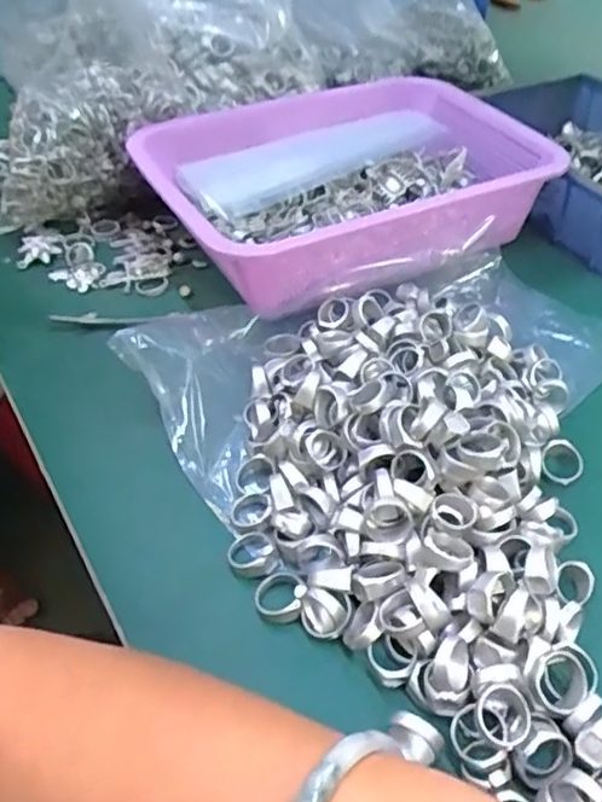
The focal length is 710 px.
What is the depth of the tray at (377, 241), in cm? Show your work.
Edge pixels: (185, 227), (563, 149)
True span ≈ 32.0 cm
Apparent span = √((563 − 185)² + (227 − 149)²) = 386 px
Distance from the camera = focal length × true span / apparent span = 710 × 32.0 / 386 = 58.9 cm
